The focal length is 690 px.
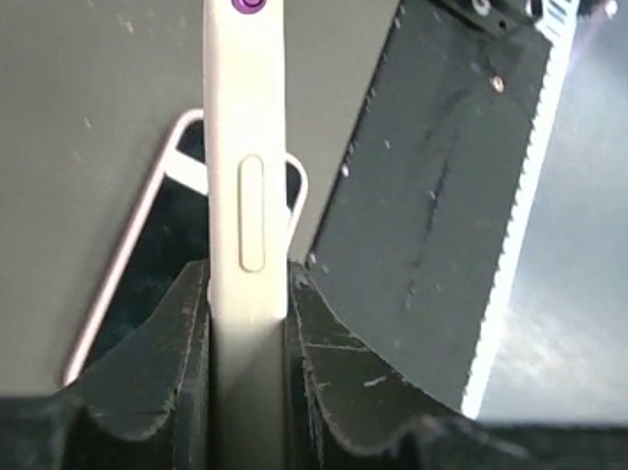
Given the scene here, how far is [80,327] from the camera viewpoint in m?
0.303

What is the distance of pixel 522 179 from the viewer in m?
0.441

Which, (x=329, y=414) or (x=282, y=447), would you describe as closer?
(x=329, y=414)

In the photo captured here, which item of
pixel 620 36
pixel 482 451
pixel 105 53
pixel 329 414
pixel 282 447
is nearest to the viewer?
pixel 482 451

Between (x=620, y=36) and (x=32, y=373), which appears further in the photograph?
(x=620, y=36)

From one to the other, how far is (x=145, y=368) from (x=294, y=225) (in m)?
0.269

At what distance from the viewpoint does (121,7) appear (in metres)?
0.329

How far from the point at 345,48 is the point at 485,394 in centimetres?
21.1

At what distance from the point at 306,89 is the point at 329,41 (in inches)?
1.35

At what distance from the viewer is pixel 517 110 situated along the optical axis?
446mm

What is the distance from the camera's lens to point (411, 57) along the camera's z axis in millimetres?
413

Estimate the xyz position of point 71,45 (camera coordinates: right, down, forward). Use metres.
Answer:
(-0.115, -0.090, 0.314)

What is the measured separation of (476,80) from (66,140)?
25.4 centimetres

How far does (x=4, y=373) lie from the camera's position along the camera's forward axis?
286mm

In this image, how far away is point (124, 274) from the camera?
0.307m

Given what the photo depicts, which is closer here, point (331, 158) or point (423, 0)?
point (331, 158)

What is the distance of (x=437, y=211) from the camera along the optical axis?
405 millimetres

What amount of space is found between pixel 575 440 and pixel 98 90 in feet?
1.037

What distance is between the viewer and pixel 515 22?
45.4cm

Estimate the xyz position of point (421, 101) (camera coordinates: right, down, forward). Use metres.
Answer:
(0.063, -0.079, 0.412)

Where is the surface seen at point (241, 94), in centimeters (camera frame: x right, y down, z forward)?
(-1.1, -2.1, 10.2)

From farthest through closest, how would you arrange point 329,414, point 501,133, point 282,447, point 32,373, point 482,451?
point 501,133 > point 32,373 > point 282,447 > point 329,414 > point 482,451

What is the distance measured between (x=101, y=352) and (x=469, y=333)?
0.209m
